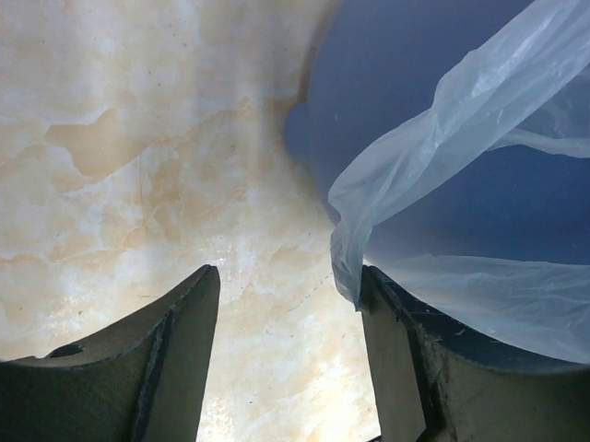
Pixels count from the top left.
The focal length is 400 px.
point column 331, row 415 observed depth = 309 millimeters.
proximity winner point column 497, row 395 vs point column 114, row 319 = Point column 497, row 395.
point column 486, row 177 z-depth = 162 millimeters.
closer one (point column 29, row 409, point column 273, row 87) = Point column 29, row 409.
direct distance point column 486, row 177–point column 314, row 218 = 122 millimeters.
point column 314, row 218 depth value = 264 millimeters.
